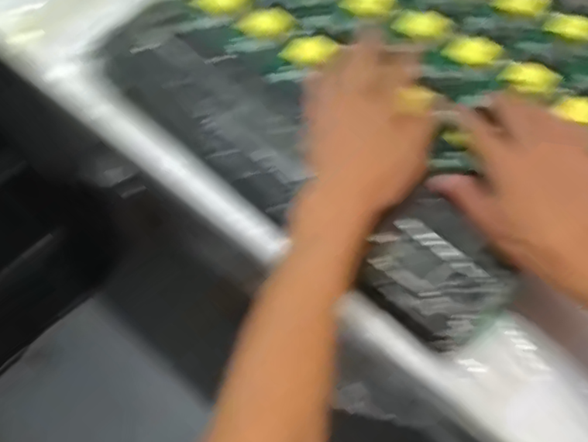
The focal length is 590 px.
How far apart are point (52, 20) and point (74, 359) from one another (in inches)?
31.55

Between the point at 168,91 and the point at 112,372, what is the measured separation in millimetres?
920

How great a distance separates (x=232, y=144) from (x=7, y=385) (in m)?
0.967

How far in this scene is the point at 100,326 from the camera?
1.348 metres

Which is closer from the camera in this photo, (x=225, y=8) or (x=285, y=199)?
(x=285, y=199)

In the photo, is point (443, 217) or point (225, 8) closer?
point (443, 217)

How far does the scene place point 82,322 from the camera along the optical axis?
1.336 metres

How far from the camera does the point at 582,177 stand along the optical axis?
16.84 inches

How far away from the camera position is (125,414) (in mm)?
1334

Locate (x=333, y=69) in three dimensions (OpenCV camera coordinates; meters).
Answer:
(0.038, -0.140, 0.552)

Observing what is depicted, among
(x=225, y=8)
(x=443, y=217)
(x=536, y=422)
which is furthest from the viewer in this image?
(x=225, y=8)

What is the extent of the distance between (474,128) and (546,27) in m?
0.166

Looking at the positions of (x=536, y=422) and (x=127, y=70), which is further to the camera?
(x=127, y=70)

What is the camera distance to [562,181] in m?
0.422

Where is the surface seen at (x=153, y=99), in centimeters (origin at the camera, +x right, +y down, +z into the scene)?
(-13.9, -12.0, 60.8)

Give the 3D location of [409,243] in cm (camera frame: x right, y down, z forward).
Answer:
(9.8, 1.9, 48.9)

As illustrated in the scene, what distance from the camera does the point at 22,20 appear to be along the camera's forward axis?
76.7 centimetres

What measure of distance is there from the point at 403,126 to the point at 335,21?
0.143m

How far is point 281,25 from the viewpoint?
1.952 ft

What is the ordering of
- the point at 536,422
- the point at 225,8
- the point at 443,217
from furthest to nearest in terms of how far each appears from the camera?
the point at 225,8, the point at 443,217, the point at 536,422

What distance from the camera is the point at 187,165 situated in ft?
1.953

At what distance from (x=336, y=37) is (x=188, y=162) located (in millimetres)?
190

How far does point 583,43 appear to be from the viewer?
0.552 meters
